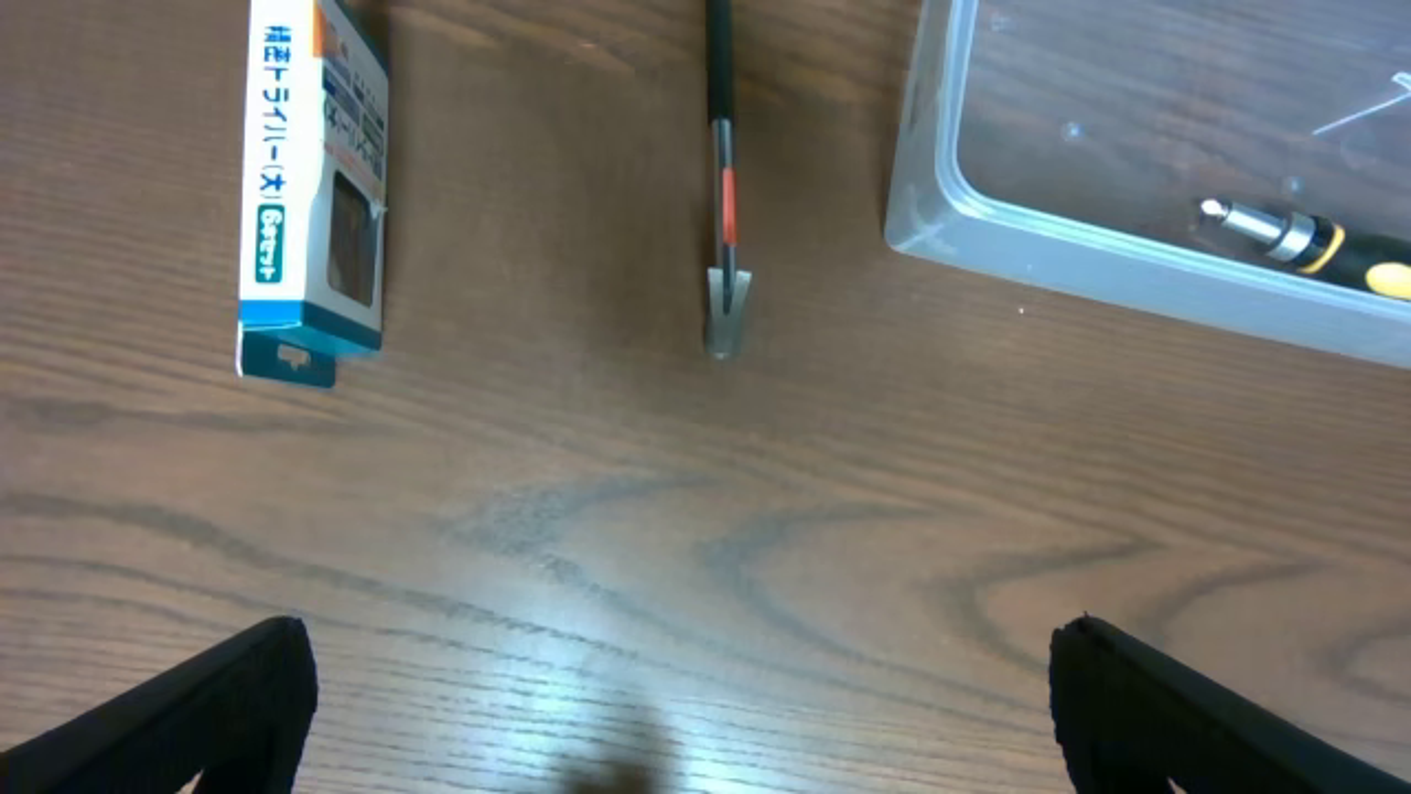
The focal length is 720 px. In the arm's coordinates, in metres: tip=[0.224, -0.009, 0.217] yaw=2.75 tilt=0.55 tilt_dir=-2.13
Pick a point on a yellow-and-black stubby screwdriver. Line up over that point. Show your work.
Yellow-and-black stubby screwdriver: at (1345, 256)
Spot straight below the gripper: (656, 516)
Error right in the picture ≈ 0.329 m
Error up in the picture ≈ 0.125 m
Picture right, in the arm's axes = (cos(yaw), sin(yaw)) = (cos(2.75), sin(2.75)) = (-0.924, 0.382)
Picture up, in the arm's axes = (-sin(yaw), cos(yaw)) = (-0.382, -0.924)
Move = error right · picture right + error up · picture up = 0.329 · (-0.924, 0.382) + 0.125 · (-0.382, -0.924) = (-0.352, 0.010) m
New position = tip + move = (0.224, -0.009) + (-0.352, 0.010) = (-0.128, 0.001) m
Length of the move = √((-0.352)² + 0.010²) = 0.352 m
Lined up already (within 0.02 m)? 0.352 ≥ 0.02, so no
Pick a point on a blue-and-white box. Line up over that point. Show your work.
Blue-and-white box: at (316, 84)
Spot straight below the gripper: (656, 516)
Error right in the picture ≈ -0.124 m
Error up in the picture ≈ 0.156 m
Picture right, in the arm's axes = (cos(yaw), sin(yaw)) = (cos(2.75), sin(2.75)) = (-0.924, 0.382)
Picture up, in the arm's axes = (-sin(yaw), cos(yaw)) = (-0.382, -0.924)
Move = error right · picture right + error up · picture up = -0.124 · (-0.924, 0.382) + 0.156 · (-0.382, -0.924) = (0.055, -0.192) m
New position = tip + move = (0.224, -0.009) + (0.055, -0.192) = (0.279, -0.201) m
Length of the move = √(0.055² + (-0.192)²) = 0.200 m
Lined up already (within 0.02 m)? 0.200 ≥ 0.02, so no
